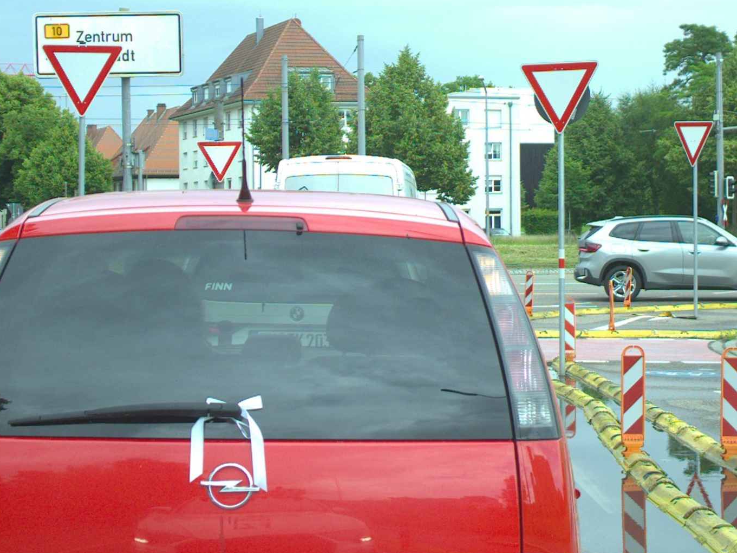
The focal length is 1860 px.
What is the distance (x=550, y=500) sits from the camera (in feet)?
13.3

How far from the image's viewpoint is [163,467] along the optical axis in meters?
3.91

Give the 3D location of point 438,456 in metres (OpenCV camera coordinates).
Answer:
(0.15, 0.38, 3.96)

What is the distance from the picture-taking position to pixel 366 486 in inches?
156

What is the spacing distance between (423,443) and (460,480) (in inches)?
5.0

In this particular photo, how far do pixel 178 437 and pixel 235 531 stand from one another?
0.24 m

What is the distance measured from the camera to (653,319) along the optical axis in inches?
1193

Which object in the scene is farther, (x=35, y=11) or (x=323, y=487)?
(x=35, y=11)

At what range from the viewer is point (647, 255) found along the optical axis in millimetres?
35369

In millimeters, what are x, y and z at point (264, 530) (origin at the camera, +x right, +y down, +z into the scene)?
(-220, 531, 3917)

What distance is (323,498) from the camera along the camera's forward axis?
3916 millimetres

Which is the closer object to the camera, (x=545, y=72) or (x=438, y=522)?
(x=438, y=522)

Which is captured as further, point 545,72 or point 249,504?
point 545,72

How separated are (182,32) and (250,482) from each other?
19675 mm

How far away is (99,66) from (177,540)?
15.5 metres

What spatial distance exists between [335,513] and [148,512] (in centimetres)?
40

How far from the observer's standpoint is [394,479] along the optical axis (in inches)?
156

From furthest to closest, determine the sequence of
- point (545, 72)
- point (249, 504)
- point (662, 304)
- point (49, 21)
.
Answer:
point (662, 304) → point (49, 21) → point (545, 72) → point (249, 504)

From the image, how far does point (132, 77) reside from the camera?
2311 centimetres

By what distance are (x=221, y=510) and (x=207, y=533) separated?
6 centimetres

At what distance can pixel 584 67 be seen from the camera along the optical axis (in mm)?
19095

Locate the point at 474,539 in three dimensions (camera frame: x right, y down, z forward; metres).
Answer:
(0.23, 0.56, 3.97)

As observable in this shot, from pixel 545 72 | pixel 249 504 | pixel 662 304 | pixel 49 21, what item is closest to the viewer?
pixel 249 504
